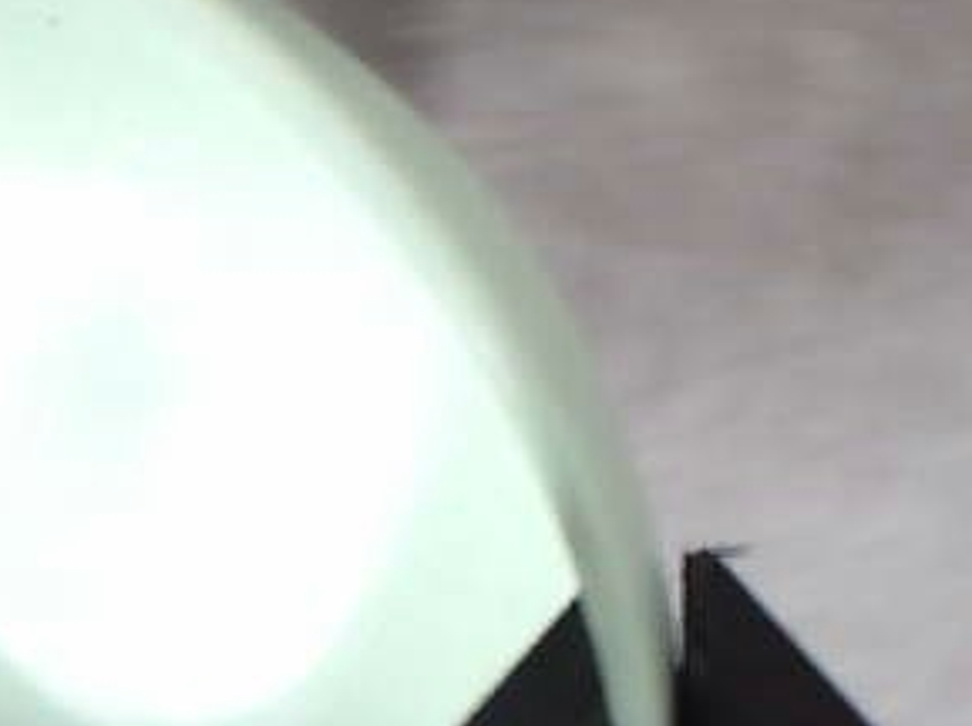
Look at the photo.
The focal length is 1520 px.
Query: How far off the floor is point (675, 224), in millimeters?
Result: approximately 0 mm
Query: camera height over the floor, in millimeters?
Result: approximately 202 mm
